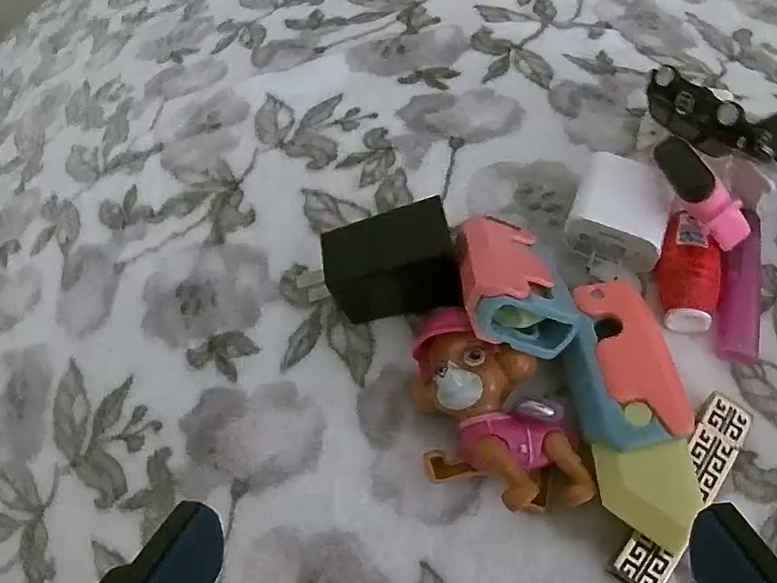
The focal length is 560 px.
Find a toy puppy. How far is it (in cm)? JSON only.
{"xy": [467, 378], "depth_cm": 18.9}
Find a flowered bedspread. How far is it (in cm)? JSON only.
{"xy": [72, 325], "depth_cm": 24.8}
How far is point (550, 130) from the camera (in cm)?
27.7
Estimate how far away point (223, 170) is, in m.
0.281
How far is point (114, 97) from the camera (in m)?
0.332
